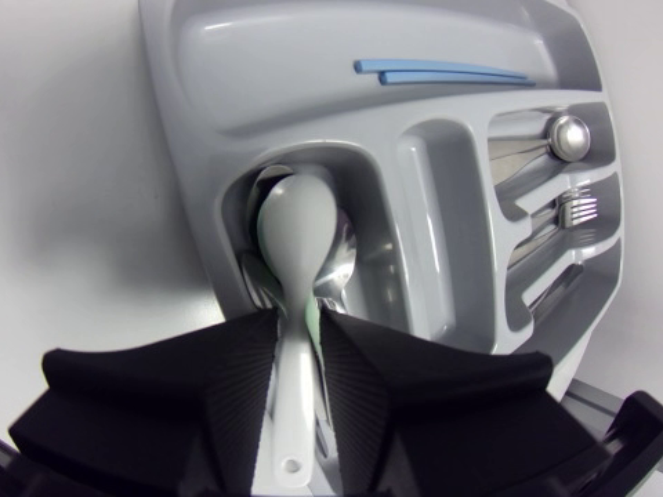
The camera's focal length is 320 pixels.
What is the depth value of the white spoon at (296, 227) in centimetres?
10 cm.
depth from camera for point (125, 133)
Measure in centimetres.
11 cm.
Is the blue stick at (439, 76) at a shallower depth than the organizer at (191, 164)?
Nope.
